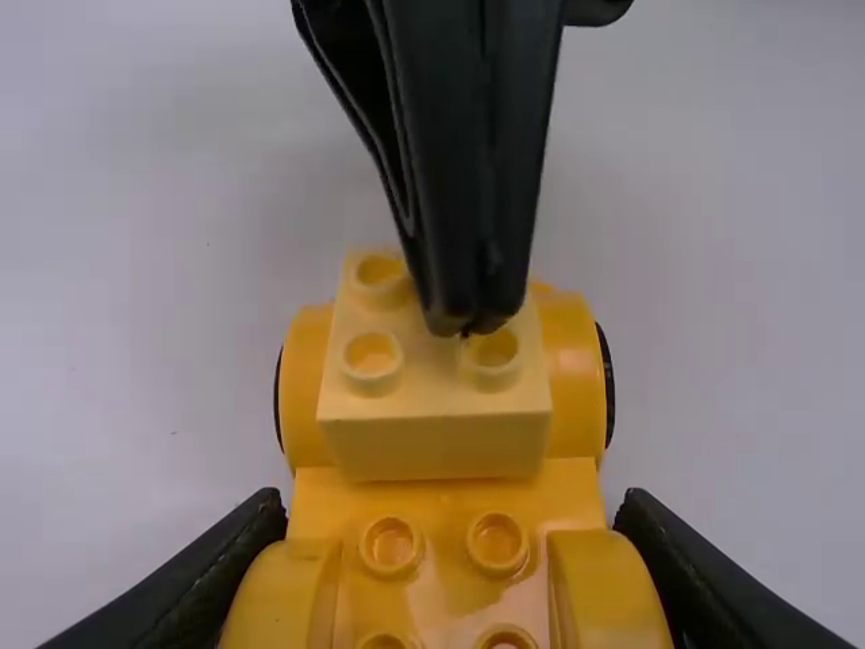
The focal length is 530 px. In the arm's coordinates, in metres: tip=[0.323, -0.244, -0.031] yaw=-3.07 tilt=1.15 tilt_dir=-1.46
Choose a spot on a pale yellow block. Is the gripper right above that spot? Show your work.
Pale yellow block: pixel (433, 441)
Going straight down, the gripper lands at: (446, 521)
Error right in the image ≈ 0.000 m
Error up in the image ≈ 0.003 m
Image right, in the arm's axes = (cos(yaw), sin(yaw)) = (cos(-3.07), sin(-3.07)) = (-0.997, -0.072)
Image up, in the arm's axes = (-sin(yaw), cos(yaw)) = (0.072, -0.997)
Move = error right · image right + error up · image up = 0.000 · (-0.997, -0.072) + 0.003 · (0.072, -0.997) = (0.000, -0.003) m
New position = tip + move = (0.323, -0.244) + (0.000, -0.003) = (0.323, -0.247) m
Distance to move = √(0.000² + (-0.003)²) = 0.003 m
Lined up (within 0.02 m)? 0.003 < 0.02, so yes
